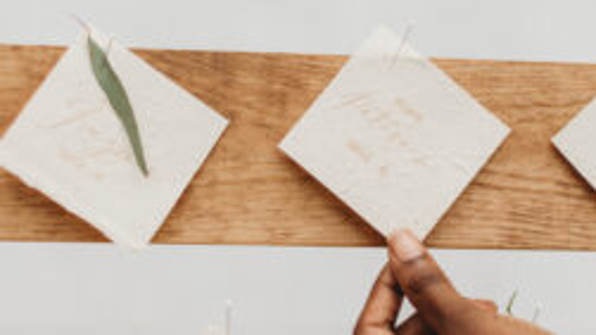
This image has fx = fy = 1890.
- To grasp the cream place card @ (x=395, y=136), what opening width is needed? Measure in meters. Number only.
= 0.070
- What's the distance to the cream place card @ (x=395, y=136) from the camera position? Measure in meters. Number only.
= 0.747
